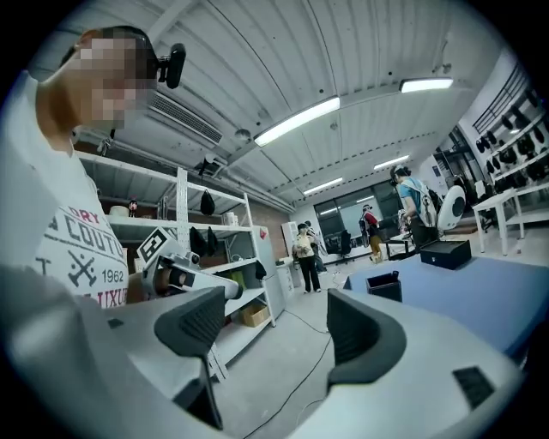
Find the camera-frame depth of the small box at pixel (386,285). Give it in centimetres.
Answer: The depth is 23.9 centimetres.
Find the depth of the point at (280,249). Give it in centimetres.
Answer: The depth is 384.2 centimetres.
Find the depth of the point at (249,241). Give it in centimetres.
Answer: The depth is 181.0 centimetres.
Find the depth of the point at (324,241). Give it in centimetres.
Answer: The depth is 440.2 centimetres.
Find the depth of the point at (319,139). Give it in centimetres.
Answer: The depth is 219.5 centimetres.
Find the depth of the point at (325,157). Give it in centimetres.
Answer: The depth is 280.2 centimetres.
